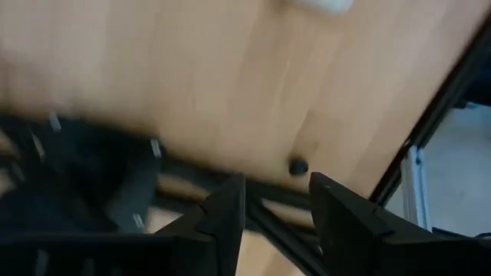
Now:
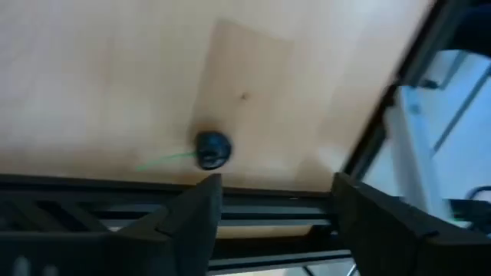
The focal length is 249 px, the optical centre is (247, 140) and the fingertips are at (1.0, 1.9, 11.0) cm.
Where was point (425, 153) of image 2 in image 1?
[421, 192]
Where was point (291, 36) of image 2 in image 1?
[346, 117]
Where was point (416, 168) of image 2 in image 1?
[414, 199]
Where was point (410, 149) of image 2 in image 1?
[412, 188]
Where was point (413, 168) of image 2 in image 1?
[413, 199]
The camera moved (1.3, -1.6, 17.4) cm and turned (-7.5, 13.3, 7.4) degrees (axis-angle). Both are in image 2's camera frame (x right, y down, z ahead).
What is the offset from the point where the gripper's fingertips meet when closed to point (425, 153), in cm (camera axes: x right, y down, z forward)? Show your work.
Same point in image 1: (421, 192)
Lens distortion: small
Corrected for the turn = (421, 192) rotated by (7.5, -13.3, -7.4) degrees = (347, 138)
Disparity in x = 347 − 425 = -78 px
Pixels from centre = 347 − 247 = 100 px
Depth = (focal length × move right − pixels from centre × move ahead) ÷ disparity = (249 × 1.3 − 100 × 17.4) ÷ (-78) = (323.7 − 1740) ÷ (-78) = -1416.3 ÷ (-78) = 18.2 cm
Right of the camera = (x − centre x) × depth ÷ focal length = (425 − 247) × 18.2 ÷ 249 = 13.0 cm
Down from the camera = (y − centre y) × depth ÷ focal length = (153 − 140) × 18.2 ÷ 249 = 1.0 cm
From the fingertips = (right, down, depth) − fingertips = (13.0, 1.0, 18.2) − (1.0, 1.9, 11.0) = (12.0, -0.9, 7.2) cm
Between the fingers? no
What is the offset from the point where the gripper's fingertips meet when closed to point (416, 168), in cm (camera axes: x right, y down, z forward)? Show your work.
Same point in image 1: (414, 199)
Lens distortion: small
Corrected for the turn = (414, 199) rotated by (7.5, -13.3, -7.4) degrees = (342, 145)
Disparity in x = 342 − 416 = -74 px
Pixels from centre = 342 − 247 = 95 px
Depth = (focal length × move right − pixels from centre × move ahead) ÷ disparity = (249 × 1.3 − 95 × 17.4) ÷ (-74) = (323.7 − 1653) ÷ (-74) = -1329.3 ÷ (-74) = 18.0 cm
Right of the camera ≈ 12.4 cm
Down from the camera ≈ 2.0 cm
From the fingertips = (right, down, depth) − fingertips = (12.4, 2.0, 18.0) − (1.0, 1.9, 11.0) = (11.4, 0.1, 7.0) cm
Between the fingers? no
